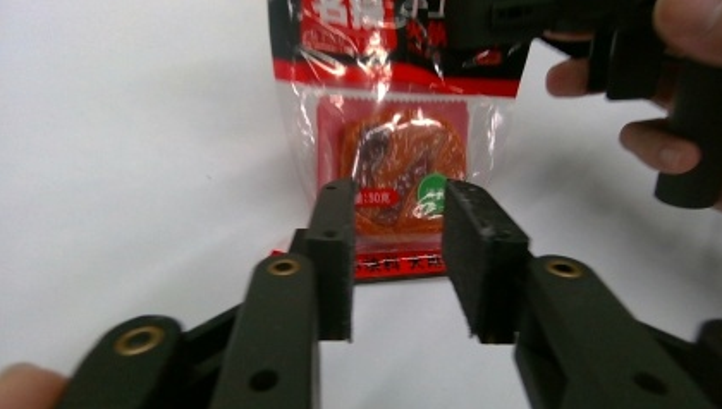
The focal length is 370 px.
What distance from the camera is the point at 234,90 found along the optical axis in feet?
0.75

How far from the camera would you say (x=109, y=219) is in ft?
0.52

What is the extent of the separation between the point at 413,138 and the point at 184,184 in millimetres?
110

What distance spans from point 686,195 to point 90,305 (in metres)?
0.26

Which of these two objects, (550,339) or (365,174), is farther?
(365,174)

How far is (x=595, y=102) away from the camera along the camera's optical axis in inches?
12.23

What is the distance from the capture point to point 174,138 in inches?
7.70

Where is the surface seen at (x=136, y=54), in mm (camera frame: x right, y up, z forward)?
(-141, 95, 234)

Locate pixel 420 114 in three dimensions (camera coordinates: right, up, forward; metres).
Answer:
(0.026, 0.039, 0.162)

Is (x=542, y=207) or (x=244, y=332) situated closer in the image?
(x=244, y=332)

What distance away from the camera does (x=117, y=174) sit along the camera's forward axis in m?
0.17

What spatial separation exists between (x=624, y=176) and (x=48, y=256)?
1.057ft

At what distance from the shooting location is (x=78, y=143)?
0.595 ft

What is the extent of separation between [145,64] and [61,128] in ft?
0.22

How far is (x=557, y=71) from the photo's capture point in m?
0.18

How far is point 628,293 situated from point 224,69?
0.872 feet

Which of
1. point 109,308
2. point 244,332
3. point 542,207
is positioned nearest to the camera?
point 244,332

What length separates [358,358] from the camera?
0.469 ft

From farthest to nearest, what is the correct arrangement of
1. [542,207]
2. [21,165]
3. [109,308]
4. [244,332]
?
[542,207], [21,165], [109,308], [244,332]

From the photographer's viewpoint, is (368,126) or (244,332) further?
(368,126)

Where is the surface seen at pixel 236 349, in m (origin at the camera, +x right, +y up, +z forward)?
(-0.017, -0.020, 0.052)

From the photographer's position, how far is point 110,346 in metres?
0.06

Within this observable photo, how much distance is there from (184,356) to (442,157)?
133 mm
